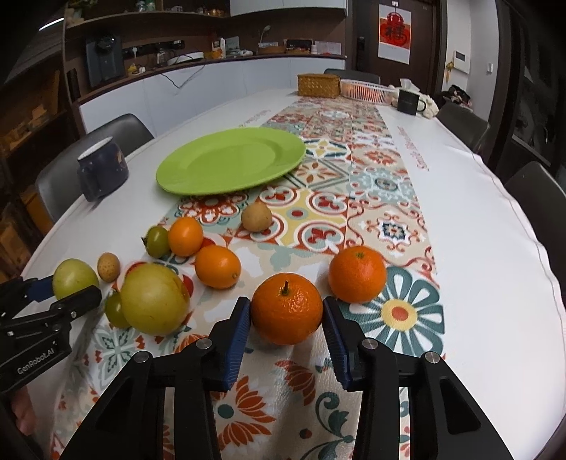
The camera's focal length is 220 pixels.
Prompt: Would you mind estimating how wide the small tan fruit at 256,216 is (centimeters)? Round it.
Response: 3cm

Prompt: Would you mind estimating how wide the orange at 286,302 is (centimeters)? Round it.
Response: 4cm

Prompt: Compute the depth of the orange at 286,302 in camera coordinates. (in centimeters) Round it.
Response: 10cm

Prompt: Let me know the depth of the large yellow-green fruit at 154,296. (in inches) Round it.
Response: 4in

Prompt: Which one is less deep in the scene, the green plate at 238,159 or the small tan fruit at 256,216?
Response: The small tan fruit

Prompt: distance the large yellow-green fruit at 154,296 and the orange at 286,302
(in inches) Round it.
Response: 3in

